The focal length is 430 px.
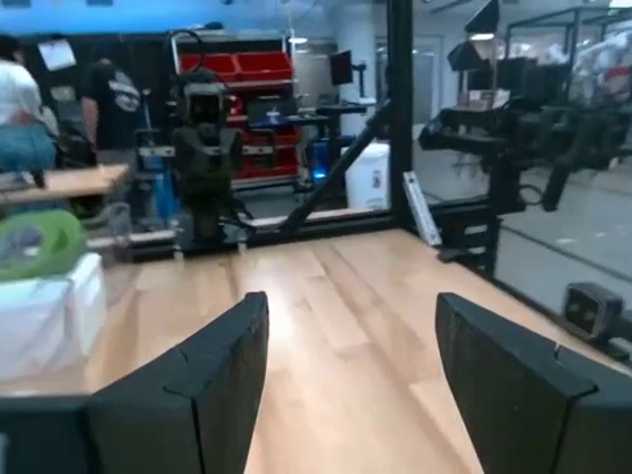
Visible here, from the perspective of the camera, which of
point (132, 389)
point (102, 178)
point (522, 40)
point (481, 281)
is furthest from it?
point (522, 40)

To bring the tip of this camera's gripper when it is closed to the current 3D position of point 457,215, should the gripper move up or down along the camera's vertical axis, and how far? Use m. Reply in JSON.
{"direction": "up", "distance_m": 0.064}

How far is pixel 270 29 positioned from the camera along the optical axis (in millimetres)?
3981

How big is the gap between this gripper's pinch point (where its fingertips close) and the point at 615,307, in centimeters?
41.1

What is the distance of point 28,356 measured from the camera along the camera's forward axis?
424 millimetres

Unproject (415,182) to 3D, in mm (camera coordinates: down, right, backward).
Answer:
(-104, 190, -815)

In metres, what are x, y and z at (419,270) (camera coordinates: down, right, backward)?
(0.051, 0.156, -0.642)

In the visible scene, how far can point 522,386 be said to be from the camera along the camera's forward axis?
69 millimetres

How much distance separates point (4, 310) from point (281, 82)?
405.1cm

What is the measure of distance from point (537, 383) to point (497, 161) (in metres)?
0.865

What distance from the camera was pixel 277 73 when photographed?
410.6 centimetres

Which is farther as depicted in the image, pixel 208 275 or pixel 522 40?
pixel 522 40

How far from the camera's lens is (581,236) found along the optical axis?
317.3 centimetres

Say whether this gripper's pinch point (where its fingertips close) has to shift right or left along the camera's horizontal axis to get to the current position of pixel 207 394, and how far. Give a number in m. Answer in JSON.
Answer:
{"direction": "left", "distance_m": 0.026}

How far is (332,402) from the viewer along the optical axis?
370 mm

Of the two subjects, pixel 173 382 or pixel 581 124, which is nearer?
pixel 173 382

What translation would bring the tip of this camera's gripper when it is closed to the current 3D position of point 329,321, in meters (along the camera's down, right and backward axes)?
(0.081, 0.006, -0.400)

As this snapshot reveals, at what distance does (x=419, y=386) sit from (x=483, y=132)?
0.660 m

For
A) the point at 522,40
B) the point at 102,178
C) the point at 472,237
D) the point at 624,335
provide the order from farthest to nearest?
the point at 522,40
the point at 102,178
the point at 472,237
the point at 624,335

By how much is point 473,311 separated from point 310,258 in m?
0.627

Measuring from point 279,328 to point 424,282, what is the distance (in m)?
0.227

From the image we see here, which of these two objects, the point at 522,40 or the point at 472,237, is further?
the point at 522,40

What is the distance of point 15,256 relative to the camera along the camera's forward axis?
0.598 meters

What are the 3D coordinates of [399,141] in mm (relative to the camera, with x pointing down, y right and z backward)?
(-180, 158, -806)

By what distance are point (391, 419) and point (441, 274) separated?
31.8 centimetres

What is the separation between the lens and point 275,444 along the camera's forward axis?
0.326 meters

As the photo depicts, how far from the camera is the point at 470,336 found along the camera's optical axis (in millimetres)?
86
